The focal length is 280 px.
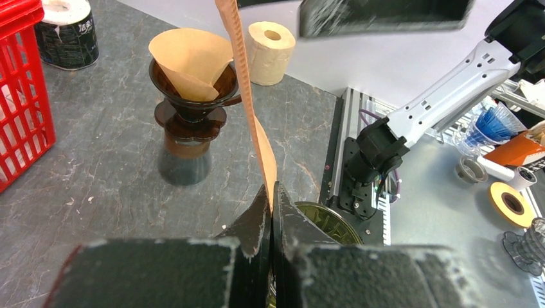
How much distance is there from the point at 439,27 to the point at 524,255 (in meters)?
0.698

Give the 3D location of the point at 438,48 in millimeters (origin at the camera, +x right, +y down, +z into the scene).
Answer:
(395, -260, 672)

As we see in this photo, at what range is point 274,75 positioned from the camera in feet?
2.220

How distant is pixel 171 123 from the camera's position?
372 mm

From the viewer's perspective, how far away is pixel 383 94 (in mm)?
798

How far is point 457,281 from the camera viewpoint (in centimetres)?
3.0

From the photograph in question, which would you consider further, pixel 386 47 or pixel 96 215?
pixel 386 47

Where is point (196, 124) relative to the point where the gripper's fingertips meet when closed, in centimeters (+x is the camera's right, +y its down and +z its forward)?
(-10.9, -6.1, 23.4)

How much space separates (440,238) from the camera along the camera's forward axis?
576mm

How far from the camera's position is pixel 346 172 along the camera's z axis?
23.21 inches

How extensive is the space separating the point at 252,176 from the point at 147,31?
46.5 cm

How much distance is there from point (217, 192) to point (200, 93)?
225 mm

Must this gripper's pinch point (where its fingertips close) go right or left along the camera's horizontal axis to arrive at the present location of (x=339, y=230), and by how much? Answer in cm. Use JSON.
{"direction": "right", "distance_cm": 6.4}

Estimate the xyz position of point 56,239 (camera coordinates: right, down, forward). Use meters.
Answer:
(-0.296, 0.115, 0.369)

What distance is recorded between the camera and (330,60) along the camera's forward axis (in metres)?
0.754

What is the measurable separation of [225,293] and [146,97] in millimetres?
599

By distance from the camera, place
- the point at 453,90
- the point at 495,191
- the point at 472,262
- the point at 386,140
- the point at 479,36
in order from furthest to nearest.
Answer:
1. the point at 495,191
2. the point at 479,36
3. the point at 472,262
4. the point at 386,140
5. the point at 453,90

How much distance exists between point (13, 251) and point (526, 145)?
1038 mm

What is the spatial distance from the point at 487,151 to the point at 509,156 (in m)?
0.052

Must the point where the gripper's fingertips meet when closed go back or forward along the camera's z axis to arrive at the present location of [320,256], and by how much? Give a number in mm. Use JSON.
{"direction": "back", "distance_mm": 117}

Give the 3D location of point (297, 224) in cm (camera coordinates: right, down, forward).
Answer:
(0.7, 2.2, 8.9)

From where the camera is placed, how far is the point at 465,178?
0.705 meters

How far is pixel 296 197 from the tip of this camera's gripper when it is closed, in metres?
0.388

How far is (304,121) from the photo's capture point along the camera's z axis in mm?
664

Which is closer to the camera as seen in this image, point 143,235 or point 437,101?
point 143,235

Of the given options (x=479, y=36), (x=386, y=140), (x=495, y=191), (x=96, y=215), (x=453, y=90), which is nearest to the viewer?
(x=96, y=215)

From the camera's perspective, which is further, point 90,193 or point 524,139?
point 524,139
